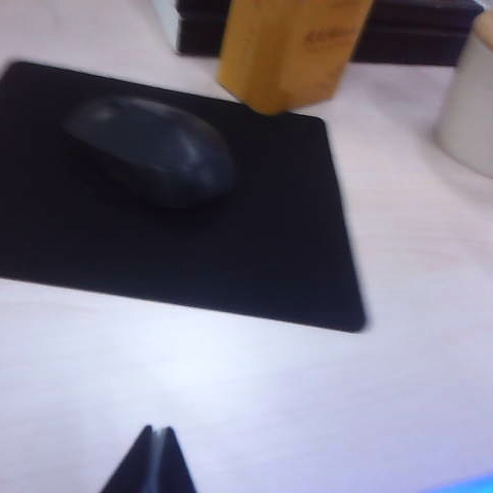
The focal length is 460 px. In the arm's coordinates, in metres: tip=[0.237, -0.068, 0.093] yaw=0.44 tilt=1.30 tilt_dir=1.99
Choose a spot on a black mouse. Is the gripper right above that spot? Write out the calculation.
Black mouse: pixel (155, 149)
Where the gripper would land: below the image
Offset right in the image ≈ -0.014 m
Offset up in the image ≈ 0.157 m
Image right, in the arm's axes = (cos(yaw), sin(yaw)) = (cos(0.44), sin(0.44)) = (0.905, 0.426)
Image up, in the arm's axes = (-sin(yaw), cos(yaw)) = (-0.426, 0.905)
Move = offset right × image right + offset up × image up = -0.014 × (0.905, 0.426) + 0.157 × (-0.426, 0.905) = (-0.080, 0.136) m
Target = tip + move = (0.237, -0.068) + (-0.080, 0.136) = (0.157, 0.068) m
Length of the move = √((-0.080)² + 0.136²) = 0.158 m
Lined up (within 0.02 m)? 0.158 ≥ 0.02, so no
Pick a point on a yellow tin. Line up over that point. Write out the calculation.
Yellow tin: pixel (293, 52)
Where the gripper would land: below the image
Offset right in the image ≈ 0.064 m
Offset up in the image ≈ 0.263 m
Image right, in the arm's axes = (cos(yaw), sin(yaw)) = (cos(0.44), sin(0.44)) = (0.905, 0.426)
Image up, in the arm's axes = (-sin(yaw), cos(yaw)) = (-0.426, 0.905)
Move = offset right × image right + offset up × image up = 0.064 × (0.905, 0.426) + 0.263 × (-0.426, 0.905) = (-0.054, 0.265) m
Target = tip + move = (0.237, -0.068) + (-0.054, 0.265) = (0.183, 0.197) m
Length of the move = √((-0.054)² + 0.265²) = 0.270 m
Lined up before the move (within 0.02 m)? 0.270 ≥ 0.02, so no
